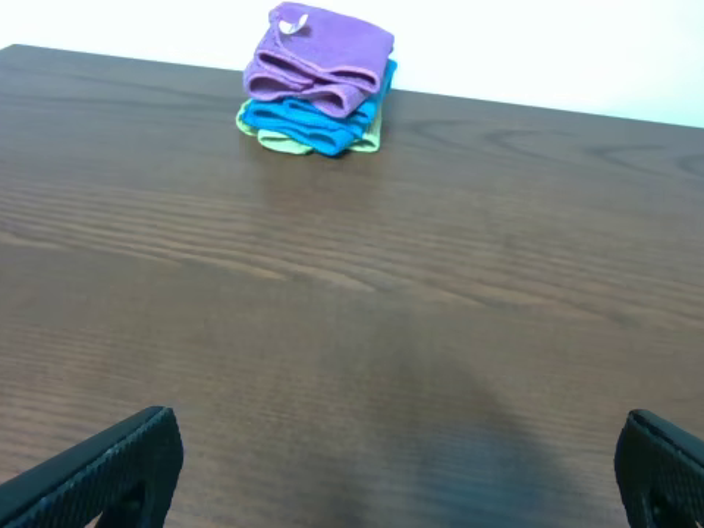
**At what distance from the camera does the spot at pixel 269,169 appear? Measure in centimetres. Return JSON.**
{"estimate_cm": 43.6}

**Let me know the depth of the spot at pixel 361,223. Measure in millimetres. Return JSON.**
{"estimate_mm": 381}

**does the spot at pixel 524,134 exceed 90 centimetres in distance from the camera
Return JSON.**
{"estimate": false}

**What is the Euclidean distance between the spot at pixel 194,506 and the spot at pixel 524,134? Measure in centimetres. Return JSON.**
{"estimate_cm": 46.0}

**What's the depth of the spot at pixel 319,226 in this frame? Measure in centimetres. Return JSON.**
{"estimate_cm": 37.7}

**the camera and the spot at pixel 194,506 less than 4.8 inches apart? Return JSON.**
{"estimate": false}

